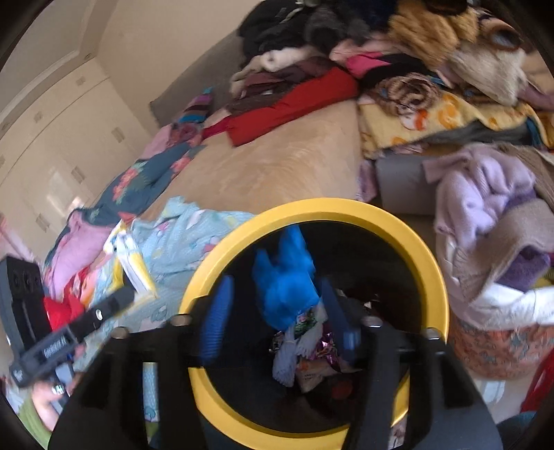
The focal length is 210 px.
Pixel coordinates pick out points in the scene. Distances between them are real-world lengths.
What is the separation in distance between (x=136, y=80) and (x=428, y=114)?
2970 millimetres

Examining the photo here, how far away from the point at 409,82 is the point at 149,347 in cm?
69.2

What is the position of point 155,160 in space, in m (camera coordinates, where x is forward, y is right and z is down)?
(0.956, -0.636, -0.353)

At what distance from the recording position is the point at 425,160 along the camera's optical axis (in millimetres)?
505

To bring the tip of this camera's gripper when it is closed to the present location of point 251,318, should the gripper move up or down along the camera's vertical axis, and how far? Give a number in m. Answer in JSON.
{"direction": "down", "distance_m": 0.111}

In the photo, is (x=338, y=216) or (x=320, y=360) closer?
(x=338, y=216)

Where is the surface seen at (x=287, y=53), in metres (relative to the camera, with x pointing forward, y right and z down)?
(0.603, 0.047, -0.656)

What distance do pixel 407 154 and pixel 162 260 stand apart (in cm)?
75.1

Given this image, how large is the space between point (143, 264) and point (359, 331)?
0.195 metres

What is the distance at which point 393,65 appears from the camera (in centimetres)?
41.3

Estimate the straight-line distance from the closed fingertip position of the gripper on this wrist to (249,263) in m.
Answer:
0.155

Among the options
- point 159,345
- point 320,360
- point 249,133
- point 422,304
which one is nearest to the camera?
point 159,345

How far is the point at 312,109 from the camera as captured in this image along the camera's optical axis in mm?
616

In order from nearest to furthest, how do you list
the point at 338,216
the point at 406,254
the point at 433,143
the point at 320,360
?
the point at 406,254 → the point at 338,216 → the point at 320,360 → the point at 433,143

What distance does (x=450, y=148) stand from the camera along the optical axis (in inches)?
18.08

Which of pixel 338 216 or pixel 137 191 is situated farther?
pixel 137 191

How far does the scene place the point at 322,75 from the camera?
0.590m

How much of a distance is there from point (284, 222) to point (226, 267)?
0.307 ft

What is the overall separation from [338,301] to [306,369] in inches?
11.76

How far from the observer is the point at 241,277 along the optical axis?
28.0cm

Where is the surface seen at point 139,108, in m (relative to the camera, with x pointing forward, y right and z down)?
(2.163, -1.893, -1.647)

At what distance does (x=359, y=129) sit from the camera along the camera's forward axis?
2.027 ft

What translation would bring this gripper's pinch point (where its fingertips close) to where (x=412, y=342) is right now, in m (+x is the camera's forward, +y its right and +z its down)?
(-0.064, 0.056, 0.012)

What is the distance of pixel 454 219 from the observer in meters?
0.270

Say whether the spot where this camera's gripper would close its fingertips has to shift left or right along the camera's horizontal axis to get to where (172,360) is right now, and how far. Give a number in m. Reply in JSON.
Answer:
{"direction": "left", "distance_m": 0.036}

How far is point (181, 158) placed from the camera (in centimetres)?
104.0

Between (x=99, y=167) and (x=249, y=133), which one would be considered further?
(x=99, y=167)
